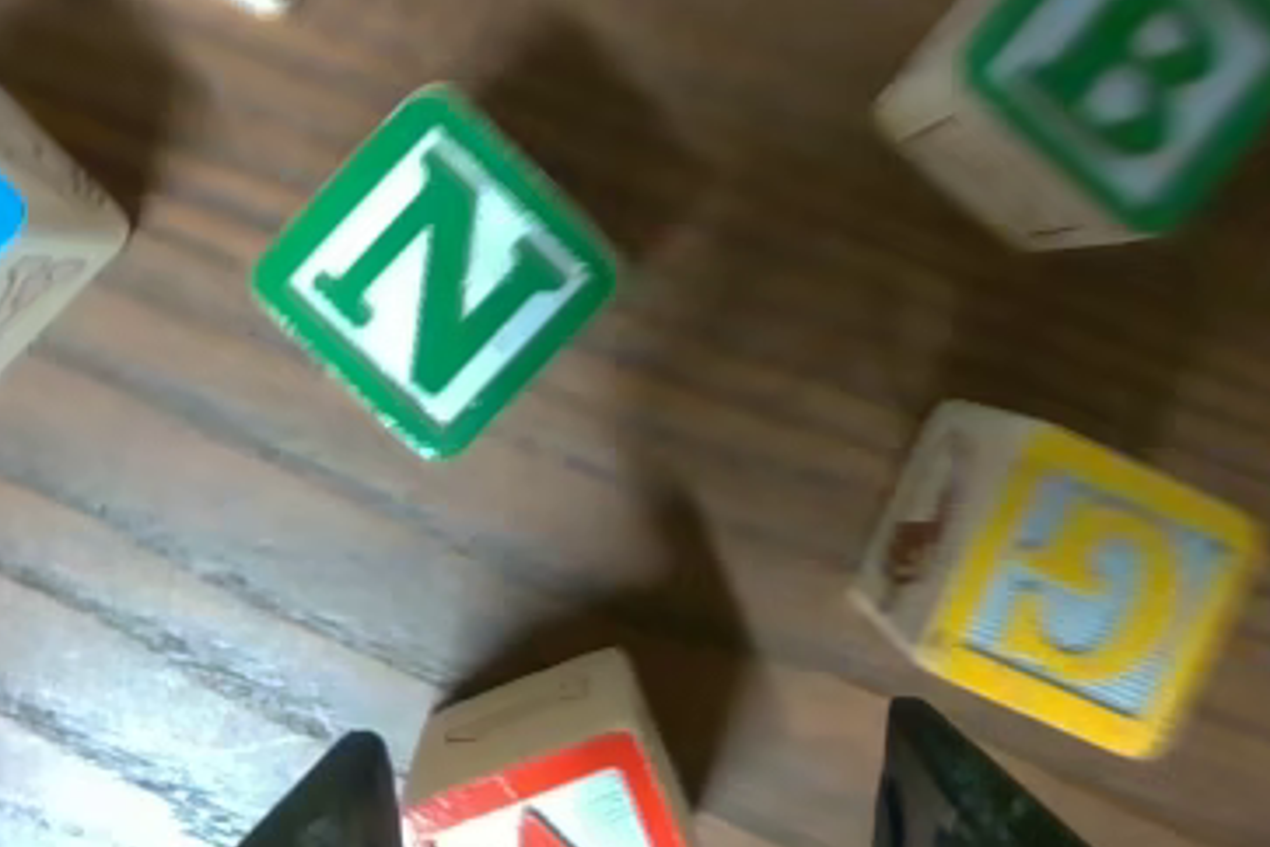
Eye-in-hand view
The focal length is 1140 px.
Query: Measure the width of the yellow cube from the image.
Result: 1.6 in
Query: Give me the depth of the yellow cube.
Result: 4.9 in
